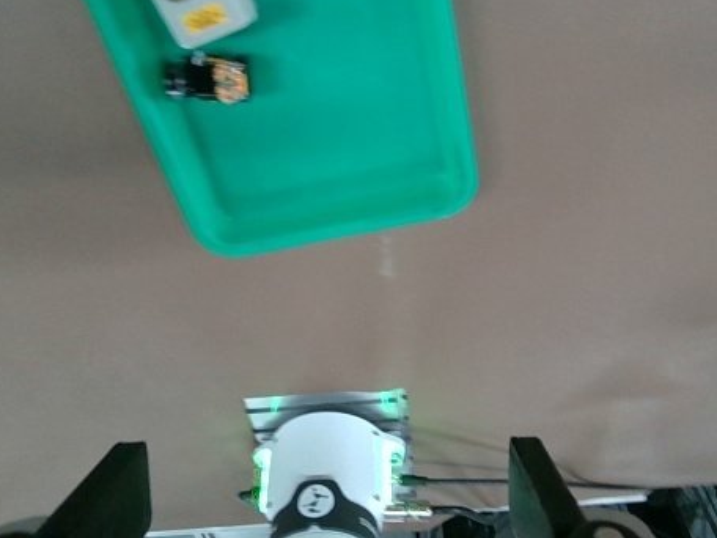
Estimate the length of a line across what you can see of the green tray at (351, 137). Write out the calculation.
True size ≈ 26.2 cm
Opposite edges: (113, 61), (450, 5)
Apparent size = √((450 − 113)² + (61 − 5)²) = 342 px
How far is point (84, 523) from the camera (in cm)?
11.6
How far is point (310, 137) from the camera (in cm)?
53.9
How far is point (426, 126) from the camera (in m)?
0.535
